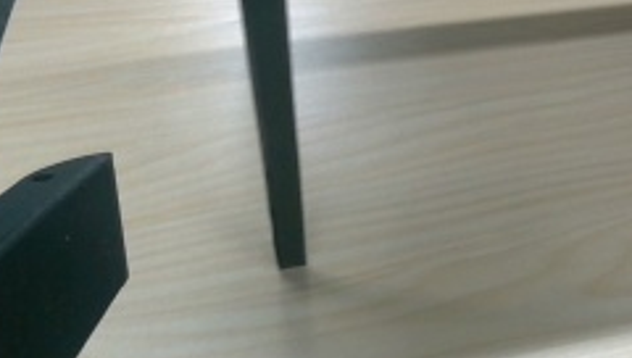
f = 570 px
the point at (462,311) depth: 23.8cm
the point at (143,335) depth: 23.8cm
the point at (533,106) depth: 31.1cm
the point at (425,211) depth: 27.0cm
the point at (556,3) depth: 37.2cm
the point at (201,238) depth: 26.6cm
